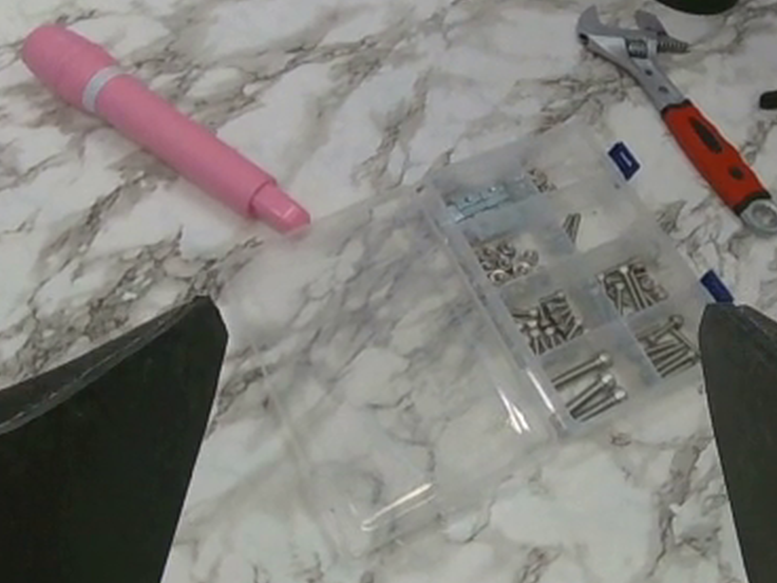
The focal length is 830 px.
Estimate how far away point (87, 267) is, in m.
0.517
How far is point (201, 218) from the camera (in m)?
0.550
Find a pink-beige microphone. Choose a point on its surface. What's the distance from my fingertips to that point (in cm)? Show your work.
Where the fingertips would meet: pixel (466, 327), depth ≈ 14.9 cm
Pink-beige microphone: pixel (70, 64), depth ≈ 55.3 cm
Ahead = object depth - fingertip depth = 55.3 - 14.9 = 40.4 cm
Right of the fingertips ≈ -28.4 cm
Down from the fingertips ≈ -12.6 cm
Total distance = √(ahead² + right² + down²) = √(40.4² + (-28.4)² + (-12.6)²) = 51.0 cm
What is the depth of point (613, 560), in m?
0.473
